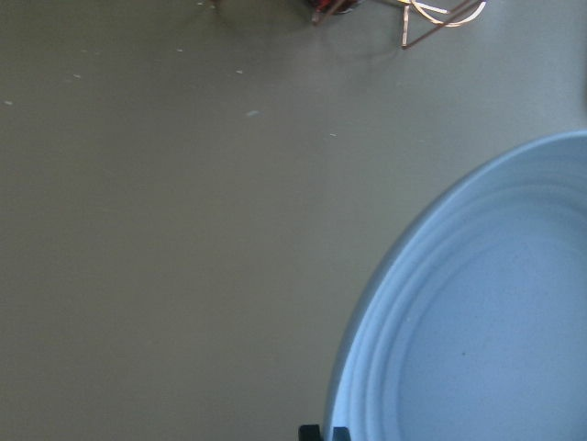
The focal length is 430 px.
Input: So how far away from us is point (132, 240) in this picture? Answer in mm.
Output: 326
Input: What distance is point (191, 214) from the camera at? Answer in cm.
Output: 34.0
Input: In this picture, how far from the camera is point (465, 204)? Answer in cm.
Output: 17.9
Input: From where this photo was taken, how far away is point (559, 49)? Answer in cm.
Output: 45.7
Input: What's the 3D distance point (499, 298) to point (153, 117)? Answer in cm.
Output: 26.9
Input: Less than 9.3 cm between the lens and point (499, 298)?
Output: No.
